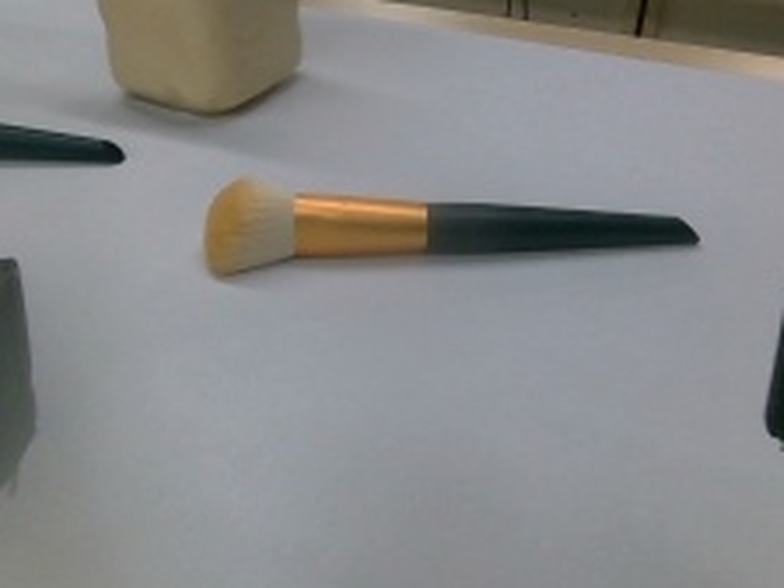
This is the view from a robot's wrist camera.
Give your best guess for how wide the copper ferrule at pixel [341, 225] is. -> Roughly 1.9 centimeters
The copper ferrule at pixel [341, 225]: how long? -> Roughly 4.5 centimeters
